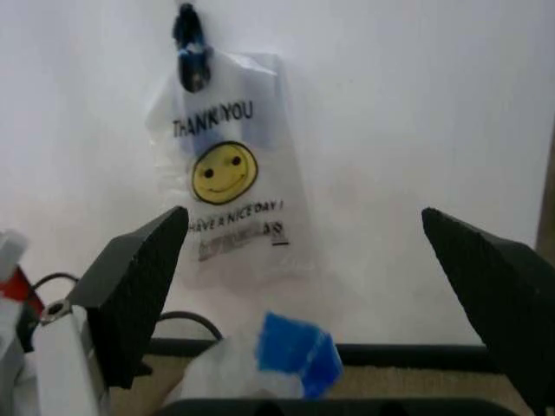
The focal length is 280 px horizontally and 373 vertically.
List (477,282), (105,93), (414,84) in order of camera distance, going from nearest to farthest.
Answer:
(477,282) < (414,84) < (105,93)

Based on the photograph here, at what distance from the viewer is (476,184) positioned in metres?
0.45

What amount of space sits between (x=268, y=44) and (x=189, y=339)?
616mm

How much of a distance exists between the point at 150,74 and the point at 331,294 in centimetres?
48.4

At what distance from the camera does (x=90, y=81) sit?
1.818 ft

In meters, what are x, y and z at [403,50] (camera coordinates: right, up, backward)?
(0.187, 0.175, -0.409)

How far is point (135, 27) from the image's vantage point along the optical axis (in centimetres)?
49.2

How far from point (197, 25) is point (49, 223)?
61.9 cm

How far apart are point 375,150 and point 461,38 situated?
0.16 m

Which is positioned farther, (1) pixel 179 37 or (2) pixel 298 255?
(2) pixel 298 255

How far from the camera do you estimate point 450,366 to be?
0.59 m

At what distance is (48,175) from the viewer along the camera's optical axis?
0.68 meters

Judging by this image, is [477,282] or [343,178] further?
[343,178]

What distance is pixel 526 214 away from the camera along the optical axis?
0.45 metres

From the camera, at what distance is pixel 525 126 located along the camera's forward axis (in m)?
0.41

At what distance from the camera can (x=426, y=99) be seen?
1.396 feet

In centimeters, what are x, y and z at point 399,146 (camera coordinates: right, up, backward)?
(20.2, 7.9, -46.0)

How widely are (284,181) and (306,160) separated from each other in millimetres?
52

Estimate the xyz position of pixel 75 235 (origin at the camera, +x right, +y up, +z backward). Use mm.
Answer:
(-528, -49, -740)

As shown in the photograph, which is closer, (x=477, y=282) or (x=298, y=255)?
(x=477, y=282)

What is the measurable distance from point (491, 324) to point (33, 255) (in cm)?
107.5

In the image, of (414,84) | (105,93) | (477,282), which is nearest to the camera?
(477,282)

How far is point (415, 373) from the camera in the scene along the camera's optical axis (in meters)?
0.61
